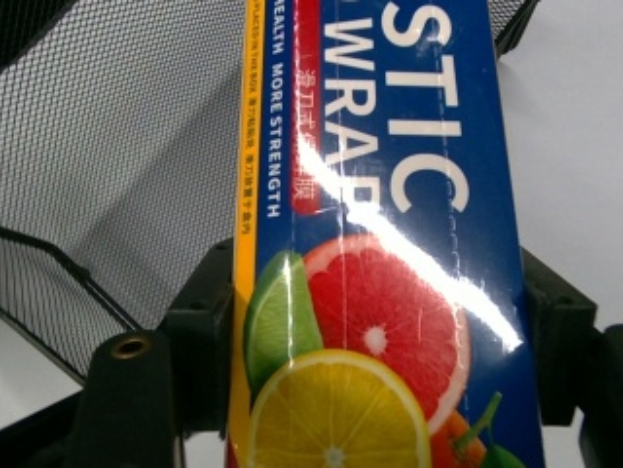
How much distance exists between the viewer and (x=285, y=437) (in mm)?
61

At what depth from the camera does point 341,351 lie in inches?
2.45

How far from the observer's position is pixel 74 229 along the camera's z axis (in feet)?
1.009

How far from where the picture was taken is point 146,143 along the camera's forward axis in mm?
316

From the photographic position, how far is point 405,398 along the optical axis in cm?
6.0

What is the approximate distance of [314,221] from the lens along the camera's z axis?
0.226ft

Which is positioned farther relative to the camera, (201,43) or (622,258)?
(201,43)

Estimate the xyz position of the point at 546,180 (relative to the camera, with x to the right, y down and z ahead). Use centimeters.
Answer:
(15.0, -3.4, 26.3)

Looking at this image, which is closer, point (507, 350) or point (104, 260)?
point (507, 350)

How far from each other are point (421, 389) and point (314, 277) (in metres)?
0.023

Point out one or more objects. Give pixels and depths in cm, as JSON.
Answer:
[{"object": "plastic wrap box", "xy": [382, 293], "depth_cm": 6.5}]

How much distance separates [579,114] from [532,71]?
0.141ft

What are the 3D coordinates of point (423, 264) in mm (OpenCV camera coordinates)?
(17, 5, 65)

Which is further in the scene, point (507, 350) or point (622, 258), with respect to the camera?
point (622, 258)

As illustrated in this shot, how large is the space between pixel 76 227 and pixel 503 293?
0.313m

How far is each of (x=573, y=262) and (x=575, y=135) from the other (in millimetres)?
85

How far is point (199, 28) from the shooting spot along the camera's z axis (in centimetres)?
28.5

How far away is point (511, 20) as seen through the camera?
232 millimetres
